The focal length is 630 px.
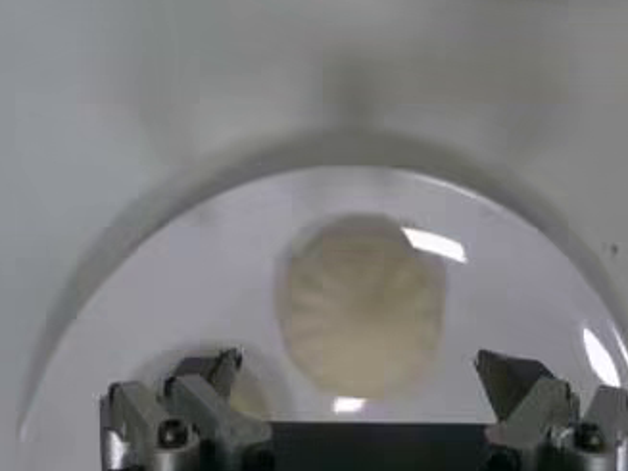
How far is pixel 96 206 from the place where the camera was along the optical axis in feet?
1.047

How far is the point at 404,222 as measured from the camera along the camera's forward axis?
1.048 ft

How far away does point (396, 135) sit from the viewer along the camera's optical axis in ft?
1.111

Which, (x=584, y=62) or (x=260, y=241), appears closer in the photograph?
(x=260, y=241)

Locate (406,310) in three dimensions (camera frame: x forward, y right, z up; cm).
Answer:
(32.8, 4.8, -3.9)

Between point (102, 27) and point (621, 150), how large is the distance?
0.293m

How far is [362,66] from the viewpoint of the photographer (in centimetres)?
33.8

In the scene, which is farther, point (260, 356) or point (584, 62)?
point (584, 62)

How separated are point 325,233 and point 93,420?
14.1cm

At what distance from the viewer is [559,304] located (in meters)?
0.328

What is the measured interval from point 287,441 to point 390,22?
0.827 ft

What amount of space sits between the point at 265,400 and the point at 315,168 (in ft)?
0.390

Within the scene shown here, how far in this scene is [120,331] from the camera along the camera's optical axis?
0.300 meters

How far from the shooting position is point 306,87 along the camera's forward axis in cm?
33.4

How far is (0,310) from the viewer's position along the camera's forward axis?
0.312 m

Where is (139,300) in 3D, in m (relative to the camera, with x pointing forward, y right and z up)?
(0.301, -0.082, -0.031)

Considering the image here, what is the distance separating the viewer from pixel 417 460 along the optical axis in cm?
15.0

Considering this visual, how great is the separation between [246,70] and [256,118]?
26 millimetres

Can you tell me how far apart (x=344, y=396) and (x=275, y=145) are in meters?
0.135

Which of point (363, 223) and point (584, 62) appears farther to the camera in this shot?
point (584, 62)

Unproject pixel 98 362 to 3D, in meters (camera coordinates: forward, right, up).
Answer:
(0.299, -0.101, -0.059)
